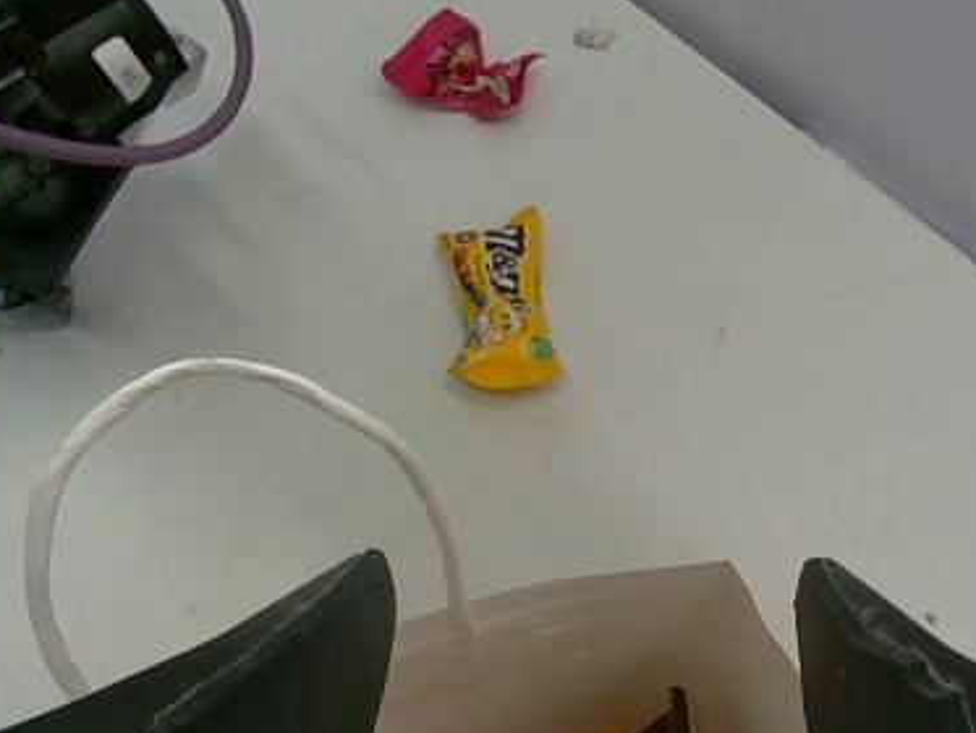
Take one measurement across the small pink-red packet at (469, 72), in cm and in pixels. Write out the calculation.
Actual size: about 9.0 cm
Opposite edges: (407, 42), (522, 99)
Apparent size = sqrt((522 - 407)^2 + (99 - 42)^2) = 128 px
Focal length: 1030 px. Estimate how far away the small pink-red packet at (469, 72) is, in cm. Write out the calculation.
Distance from the camera = focal length * actual size / apparent size = 1030 * 9.0 / 128 = 72.4 cm
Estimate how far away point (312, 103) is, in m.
0.681
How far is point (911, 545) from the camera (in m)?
0.563
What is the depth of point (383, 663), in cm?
14.8
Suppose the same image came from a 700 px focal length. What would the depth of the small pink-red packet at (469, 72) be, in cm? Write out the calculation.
Distance from the camera = focal length * actual size / apparent size = 700 * 9.0 / 128 = 49.2 cm
